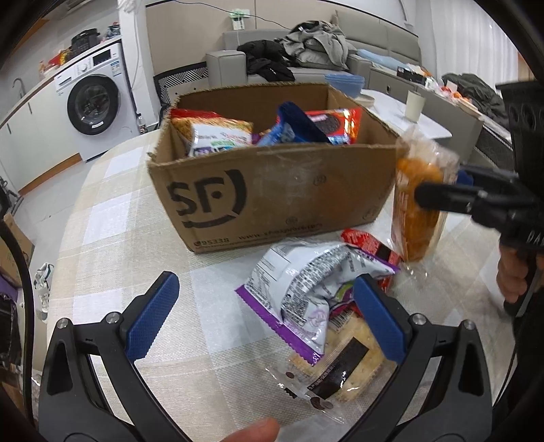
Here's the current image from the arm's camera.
I need to know which of the silver-and-purple bag seen at (303, 289) and the red snack packet seen at (369, 243) is farther from the camera. Reply in plain English.
Answer:
the red snack packet
Who is nearer to the camera, the surface at (420, 81) or the surface at (275, 361)? Reply in plain English.
Answer:
Closer: the surface at (275, 361)
How far does the camera sit from the surface at (208, 282)? Reply in plain English.
Answer:
The surface at (208, 282) sits about 8.0 in away.
How far is the surface at (312, 75) away from the surface at (334, 340)? Reply in plain English.
Answer:
Roughly 78.7 in in a straight line.
What's the range from the camera to the surface at (135, 115)? Reply in plain English.
Answer:
Roughly 59.0 in.
Tell me whether the surface at (312, 75) is closer to the camera than the surface at (334, 340).
Answer:
No.
